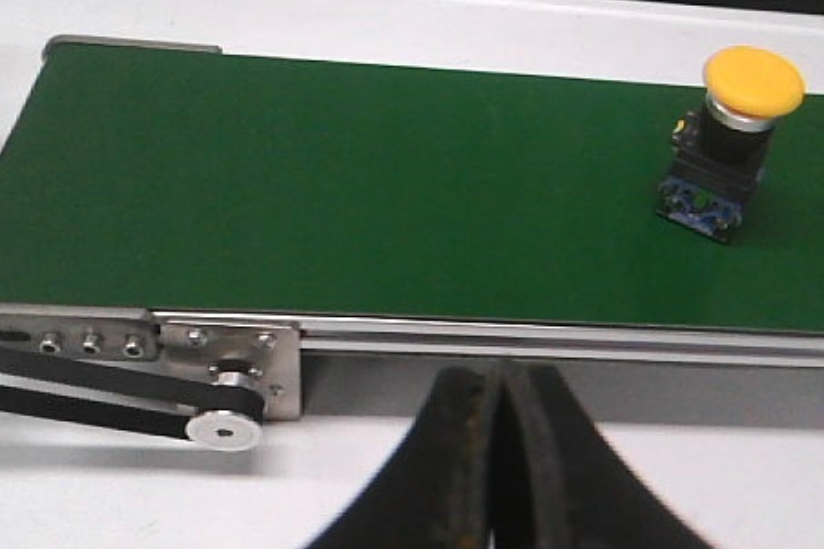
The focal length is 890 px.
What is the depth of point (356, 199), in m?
0.369
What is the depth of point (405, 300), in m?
0.338
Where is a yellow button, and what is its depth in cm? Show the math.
Position in the image: (753, 82)
Edge pixels: (703, 70), (802, 94)
Apparent size = √((802 - 703)² + (94 - 70)²) = 102 px
Actual size ≈ 3.8 cm
Depth = focal length · actual size / apparent size = 890 · 3.8 / 102 = 33.2 cm
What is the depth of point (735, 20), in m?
0.613
